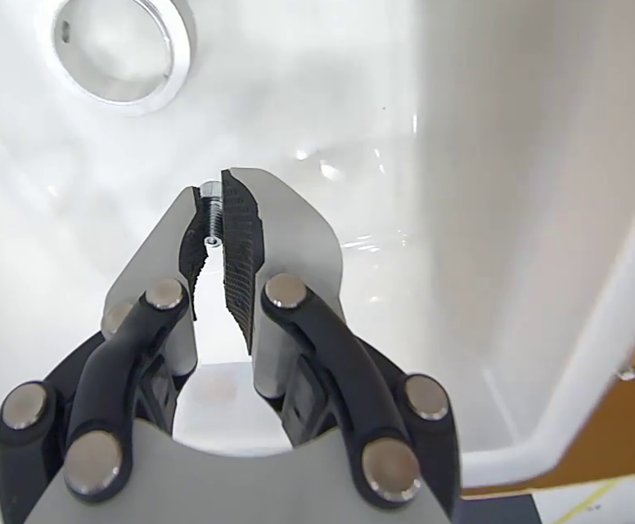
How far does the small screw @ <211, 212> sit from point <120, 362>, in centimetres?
6.0
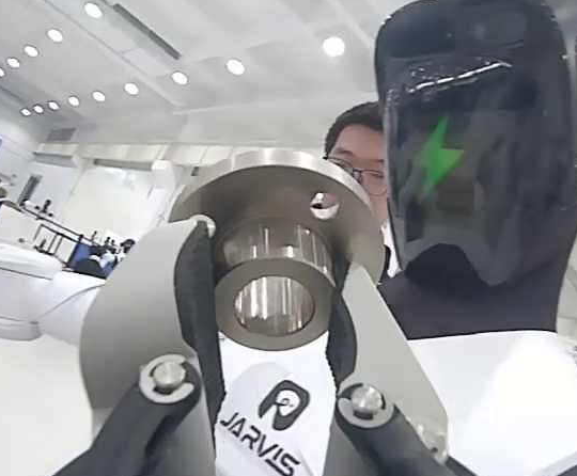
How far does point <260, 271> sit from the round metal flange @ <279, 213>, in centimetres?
1.8
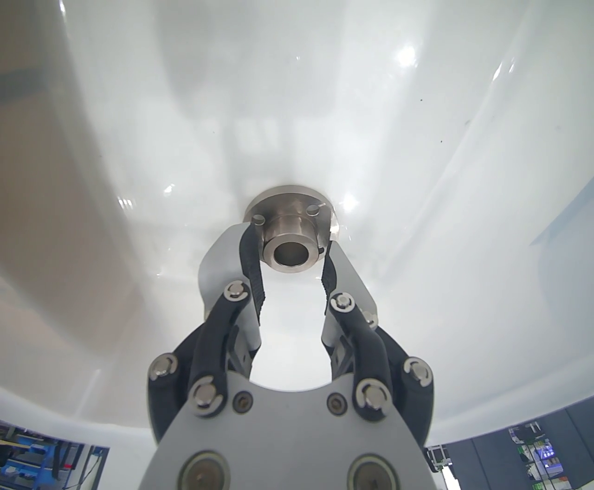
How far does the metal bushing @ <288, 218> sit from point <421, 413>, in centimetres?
9.5
